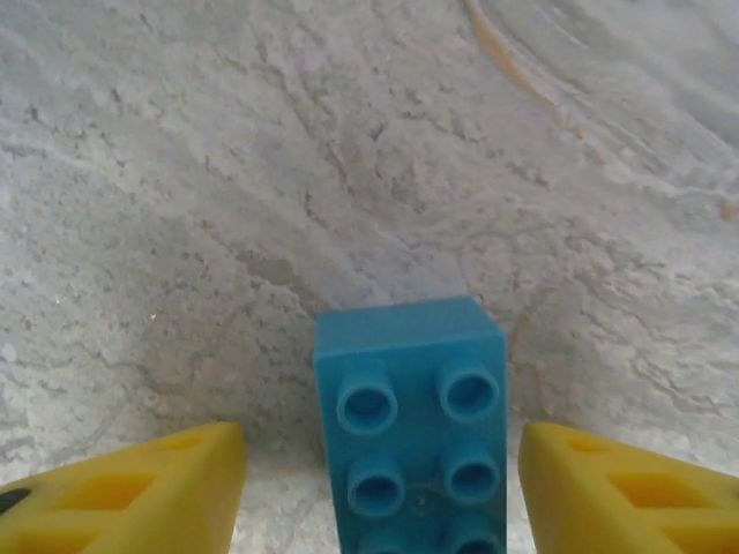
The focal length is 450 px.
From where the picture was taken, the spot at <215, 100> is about 3.0 in away.
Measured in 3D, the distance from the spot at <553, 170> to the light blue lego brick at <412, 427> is 2.1 in.
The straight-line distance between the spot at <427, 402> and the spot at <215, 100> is 2.4 in.
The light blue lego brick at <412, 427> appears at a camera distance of 2.9 in.
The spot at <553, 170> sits 3.4 in from the camera.
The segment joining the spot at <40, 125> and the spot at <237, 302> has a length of 1.7 in.
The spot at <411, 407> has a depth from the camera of 2.9 in.
